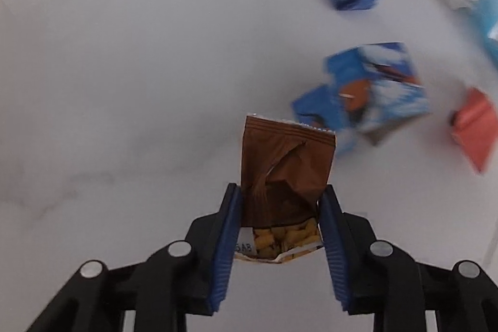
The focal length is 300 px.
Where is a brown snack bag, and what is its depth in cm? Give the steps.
Pixel: (285, 158)
Endpoints: (241, 169), (327, 183)
Size in the image = √((327 - 241)² + (183 - 169)²) = 87 px
Physical size ≈ 3.4 cm
Depth = focal length × physical size / size in the image = 300 × 3.4 / 87 = 11.7 cm
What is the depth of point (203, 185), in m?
0.18
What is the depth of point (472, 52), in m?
0.25
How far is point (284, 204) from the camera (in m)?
0.11
